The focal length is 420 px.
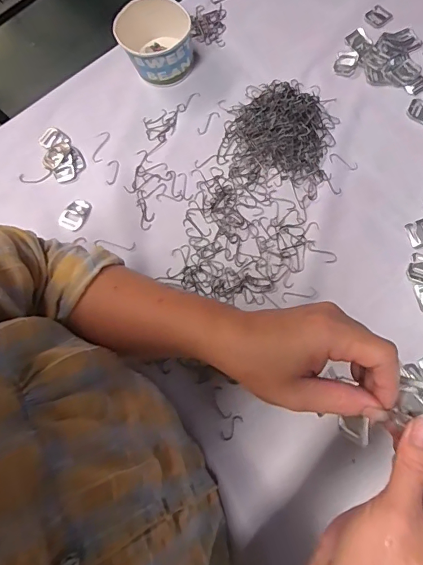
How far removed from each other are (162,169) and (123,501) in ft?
1.215

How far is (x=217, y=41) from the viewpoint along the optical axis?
546mm

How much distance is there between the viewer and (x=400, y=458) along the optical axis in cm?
26.4

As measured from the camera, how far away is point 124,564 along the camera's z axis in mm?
262

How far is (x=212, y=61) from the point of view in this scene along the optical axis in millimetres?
545

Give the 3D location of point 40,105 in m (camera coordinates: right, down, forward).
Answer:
(-0.230, -0.252, 0.564)

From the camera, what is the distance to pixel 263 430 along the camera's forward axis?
470 millimetres

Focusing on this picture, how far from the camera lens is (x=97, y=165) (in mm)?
541

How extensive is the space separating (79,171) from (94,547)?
1.362 ft

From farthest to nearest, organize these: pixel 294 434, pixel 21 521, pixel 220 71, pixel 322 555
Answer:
pixel 220 71 → pixel 294 434 → pixel 322 555 → pixel 21 521

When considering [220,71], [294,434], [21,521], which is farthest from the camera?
[220,71]

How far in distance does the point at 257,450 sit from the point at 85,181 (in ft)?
1.213

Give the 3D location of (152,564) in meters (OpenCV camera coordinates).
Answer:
(-0.029, 0.147, 0.275)

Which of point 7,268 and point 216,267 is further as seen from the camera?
point 216,267

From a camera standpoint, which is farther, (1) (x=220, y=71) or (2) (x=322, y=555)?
(1) (x=220, y=71)

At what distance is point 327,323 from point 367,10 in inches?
19.85

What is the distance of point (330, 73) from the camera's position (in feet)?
1.680

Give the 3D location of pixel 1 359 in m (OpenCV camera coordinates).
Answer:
(-0.111, 0.034, 0.256)

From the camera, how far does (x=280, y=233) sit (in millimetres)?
495

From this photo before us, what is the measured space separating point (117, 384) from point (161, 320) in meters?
0.050

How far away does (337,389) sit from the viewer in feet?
0.919

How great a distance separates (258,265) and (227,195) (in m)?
0.095
